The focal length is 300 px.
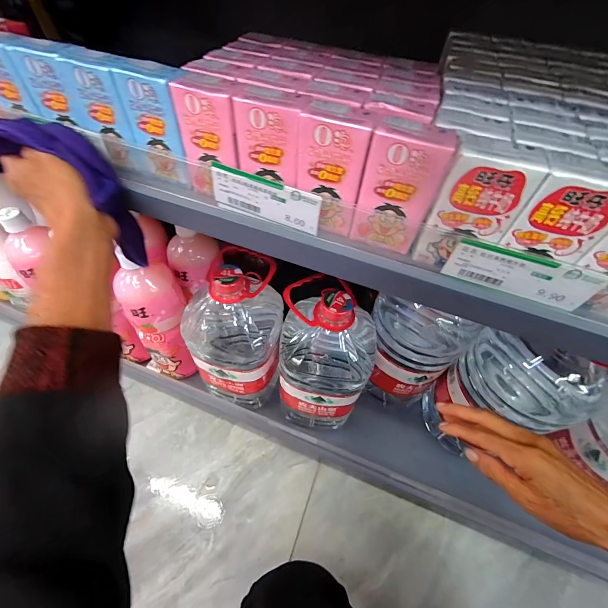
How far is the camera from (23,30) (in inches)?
11.35

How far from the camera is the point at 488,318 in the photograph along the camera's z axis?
0.796 ft

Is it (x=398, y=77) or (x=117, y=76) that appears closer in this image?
(x=117, y=76)

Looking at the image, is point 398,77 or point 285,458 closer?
point 398,77

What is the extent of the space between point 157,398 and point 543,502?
727 millimetres

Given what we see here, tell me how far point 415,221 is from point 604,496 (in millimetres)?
280

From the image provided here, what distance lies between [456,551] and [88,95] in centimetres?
88.8

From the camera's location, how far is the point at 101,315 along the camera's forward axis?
246 mm

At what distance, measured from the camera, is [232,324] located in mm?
427

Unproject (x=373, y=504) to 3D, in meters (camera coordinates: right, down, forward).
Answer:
(0.145, 0.416, 0.619)

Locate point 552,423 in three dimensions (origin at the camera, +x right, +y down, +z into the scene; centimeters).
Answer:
(30.7, 14.7, 36.9)

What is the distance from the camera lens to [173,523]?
0.574m

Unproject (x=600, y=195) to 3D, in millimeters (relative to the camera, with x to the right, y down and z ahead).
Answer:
(166, -61, 167)

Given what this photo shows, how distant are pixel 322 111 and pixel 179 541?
0.722m

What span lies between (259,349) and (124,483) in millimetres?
235

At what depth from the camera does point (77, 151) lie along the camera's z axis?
10.27 inches

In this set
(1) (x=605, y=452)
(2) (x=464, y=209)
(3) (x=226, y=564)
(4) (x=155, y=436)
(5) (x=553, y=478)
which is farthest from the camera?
(4) (x=155, y=436)

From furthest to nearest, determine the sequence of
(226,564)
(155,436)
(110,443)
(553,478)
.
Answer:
(155,436)
(226,564)
(553,478)
(110,443)

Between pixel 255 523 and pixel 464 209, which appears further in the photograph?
pixel 255 523

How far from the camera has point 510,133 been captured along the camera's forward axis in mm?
199

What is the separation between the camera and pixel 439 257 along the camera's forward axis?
9.11 inches

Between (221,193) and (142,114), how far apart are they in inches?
3.38

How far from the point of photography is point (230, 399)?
1.854 ft
